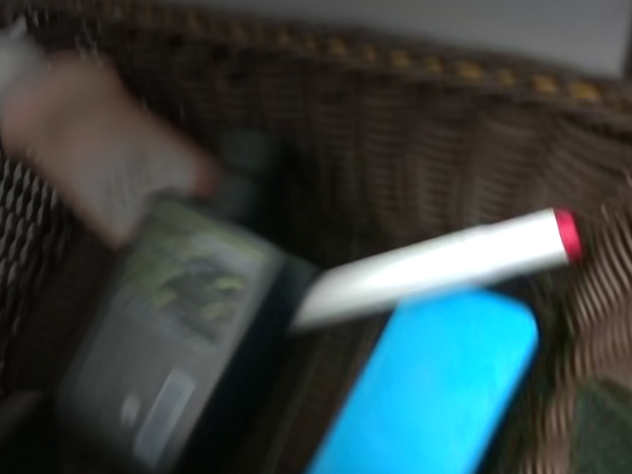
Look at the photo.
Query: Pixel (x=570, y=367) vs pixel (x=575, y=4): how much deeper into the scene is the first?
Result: 47 mm
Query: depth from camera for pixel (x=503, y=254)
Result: 297 mm
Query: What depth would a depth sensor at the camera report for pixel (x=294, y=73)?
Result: 302 mm
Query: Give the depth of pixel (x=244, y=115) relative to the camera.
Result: 343 mm
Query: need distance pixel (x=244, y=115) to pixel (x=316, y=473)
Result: 164 mm
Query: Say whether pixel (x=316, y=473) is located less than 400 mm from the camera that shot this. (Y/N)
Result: Y
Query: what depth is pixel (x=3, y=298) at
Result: 404 mm
